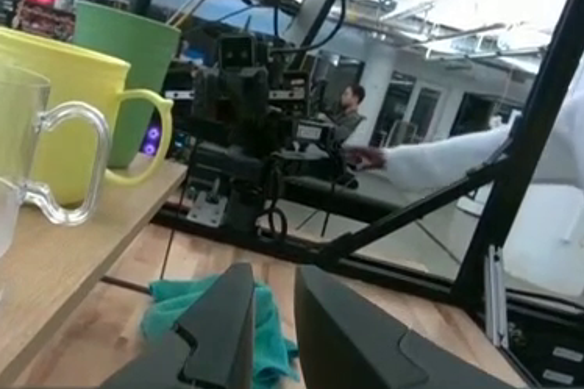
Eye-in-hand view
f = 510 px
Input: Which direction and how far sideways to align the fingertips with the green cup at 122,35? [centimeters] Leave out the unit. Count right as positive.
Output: -9.5
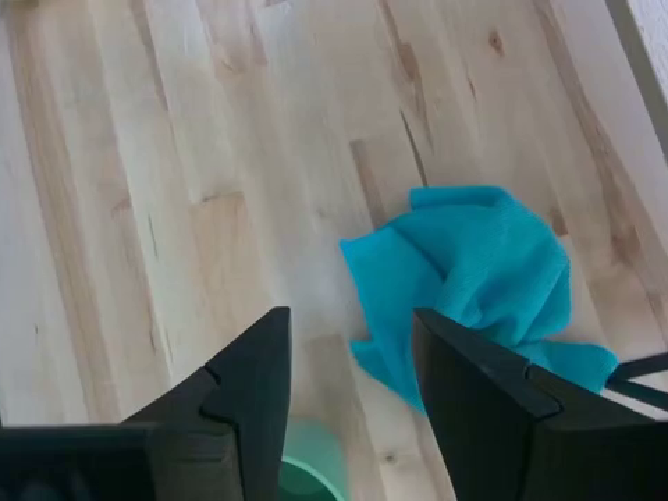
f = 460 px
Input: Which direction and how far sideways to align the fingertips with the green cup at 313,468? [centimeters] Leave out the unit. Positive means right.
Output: -1.3
